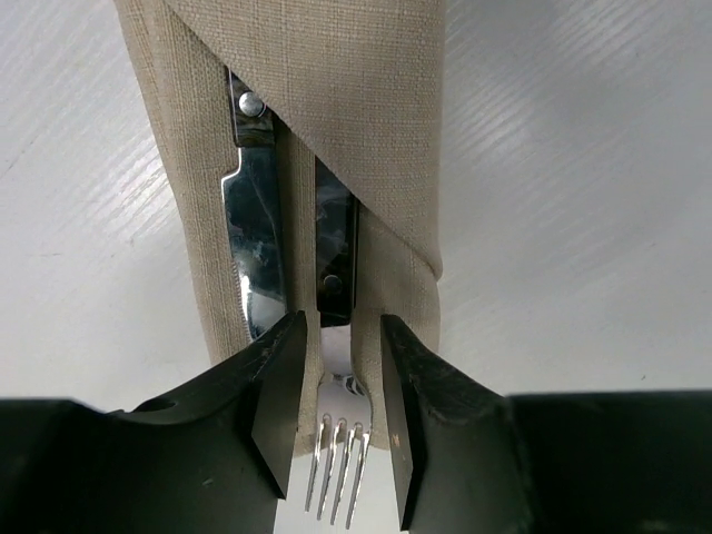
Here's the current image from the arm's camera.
**Question:** Is the gripper going to be short of the beige napkin at [347, 69] even after moving 6 cm in the direction it points?
a: No b: Yes
**Answer:** a

**Question:** What's the horizontal offset of the beige napkin at [347, 69] from the tool tip in this view in centimeters?
**Answer:** 0.3 cm right.

**Question:** How far must the fingertips go to be at the fork at [345, 416]?
a: 15.9 cm b: 8.3 cm c: 2.3 cm d: 4.3 cm
**Answer:** d

